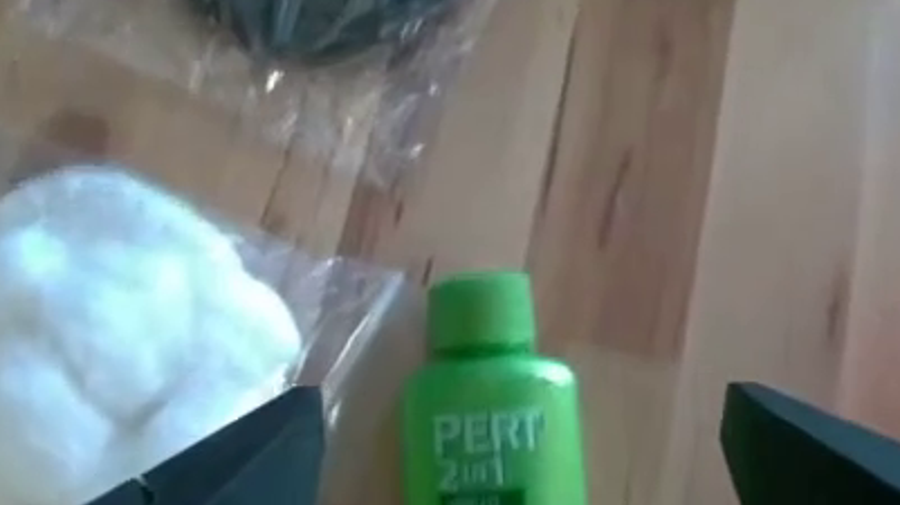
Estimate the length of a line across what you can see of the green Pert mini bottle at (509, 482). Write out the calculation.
Physical span ≈ 3.6 cm
Opposite edges: (404, 488), (583, 478)
Apparent span = √((583 − 404)² + (488 − 478)²) = 179 px
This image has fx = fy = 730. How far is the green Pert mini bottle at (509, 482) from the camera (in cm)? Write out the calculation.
Depth = focal length × physical span / apparent span = 730 × 3.6 / 179 = 14.7 cm
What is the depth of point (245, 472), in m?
0.075
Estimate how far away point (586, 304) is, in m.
0.176
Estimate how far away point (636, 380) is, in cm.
17.4
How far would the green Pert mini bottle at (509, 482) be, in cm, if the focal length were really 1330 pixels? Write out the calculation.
Depth = focal length × physical span / apparent span = 1330 × 3.6 / 179 = 26.7 cm
